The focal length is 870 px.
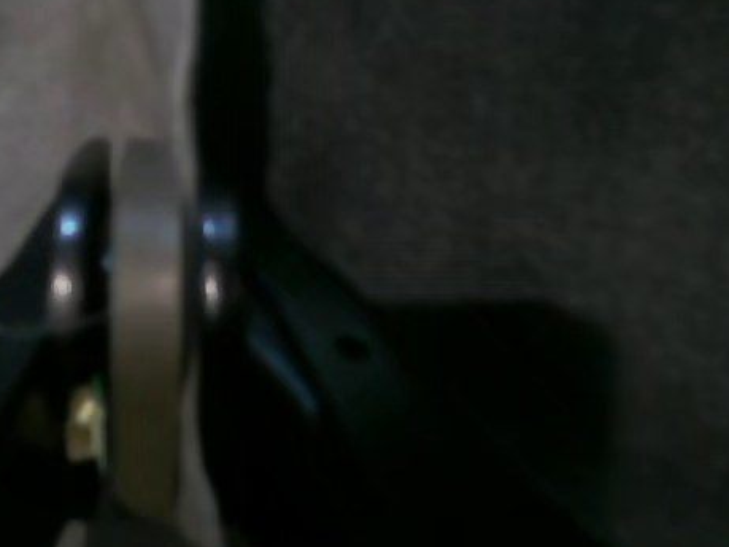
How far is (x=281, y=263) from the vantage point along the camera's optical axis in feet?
0.314

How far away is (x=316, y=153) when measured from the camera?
0.425 ft

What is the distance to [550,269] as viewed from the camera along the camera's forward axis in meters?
0.129

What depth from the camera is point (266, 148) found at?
12.9cm

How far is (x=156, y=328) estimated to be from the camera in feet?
0.283

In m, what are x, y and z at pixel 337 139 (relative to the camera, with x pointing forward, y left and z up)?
(0.129, 0.005, 0.020)

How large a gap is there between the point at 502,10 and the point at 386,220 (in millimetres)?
33

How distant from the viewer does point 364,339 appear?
0.085 meters

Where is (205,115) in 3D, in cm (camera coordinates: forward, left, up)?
(12.7, 2.4, 2.3)

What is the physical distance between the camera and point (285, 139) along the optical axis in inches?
5.09

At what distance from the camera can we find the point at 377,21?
129mm

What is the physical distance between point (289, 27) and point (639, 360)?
0.067 meters

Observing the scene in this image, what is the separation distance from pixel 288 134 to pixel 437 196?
0.023 meters

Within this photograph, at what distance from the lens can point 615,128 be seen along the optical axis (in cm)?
12.9

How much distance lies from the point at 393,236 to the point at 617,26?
0.041m

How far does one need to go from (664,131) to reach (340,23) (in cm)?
4.6

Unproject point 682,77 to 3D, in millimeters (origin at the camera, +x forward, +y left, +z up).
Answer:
(128, -41, 26)
